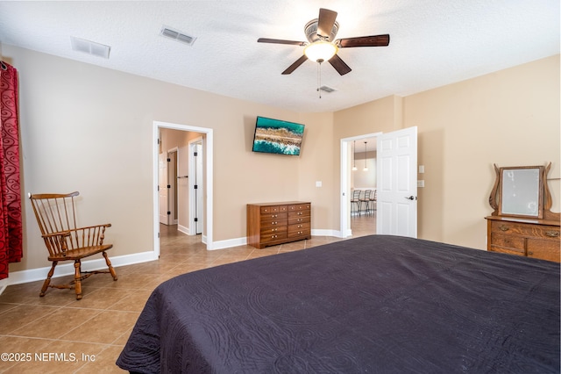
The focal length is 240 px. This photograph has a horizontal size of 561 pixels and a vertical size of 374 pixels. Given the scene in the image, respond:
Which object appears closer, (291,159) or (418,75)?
(418,75)

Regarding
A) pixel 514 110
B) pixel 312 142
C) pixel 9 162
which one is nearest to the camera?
pixel 9 162

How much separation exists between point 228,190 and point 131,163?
155 centimetres

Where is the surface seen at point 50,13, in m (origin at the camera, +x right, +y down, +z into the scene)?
(-2.08, -1.56, 2.19)

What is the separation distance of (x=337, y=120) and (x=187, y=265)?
3.95 meters

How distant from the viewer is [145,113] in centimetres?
351

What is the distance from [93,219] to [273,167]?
2996mm

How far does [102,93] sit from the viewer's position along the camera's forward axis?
3.20 meters

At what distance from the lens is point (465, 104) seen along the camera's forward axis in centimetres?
352

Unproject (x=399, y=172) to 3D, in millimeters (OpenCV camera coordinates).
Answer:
(1902, -232, 3883)

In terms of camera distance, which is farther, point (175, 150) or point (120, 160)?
point (175, 150)

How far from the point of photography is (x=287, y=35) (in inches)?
97.5

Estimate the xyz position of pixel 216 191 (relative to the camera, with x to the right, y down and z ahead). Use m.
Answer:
(-1.12, 0.08, 4.20)

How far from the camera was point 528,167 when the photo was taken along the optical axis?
9.70 ft

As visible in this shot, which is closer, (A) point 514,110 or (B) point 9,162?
(B) point 9,162

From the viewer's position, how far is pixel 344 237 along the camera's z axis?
5.03m

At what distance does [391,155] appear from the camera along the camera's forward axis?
13.1ft

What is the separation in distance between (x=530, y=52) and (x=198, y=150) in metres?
5.27

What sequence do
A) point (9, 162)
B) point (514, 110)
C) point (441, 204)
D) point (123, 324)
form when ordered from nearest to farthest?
point (123, 324) → point (9, 162) → point (514, 110) → point (441, 204)

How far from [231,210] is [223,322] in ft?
11.8

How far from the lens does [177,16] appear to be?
2.22 meters

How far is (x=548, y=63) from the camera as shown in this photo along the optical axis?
288 cm

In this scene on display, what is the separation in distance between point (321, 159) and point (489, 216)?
298cm
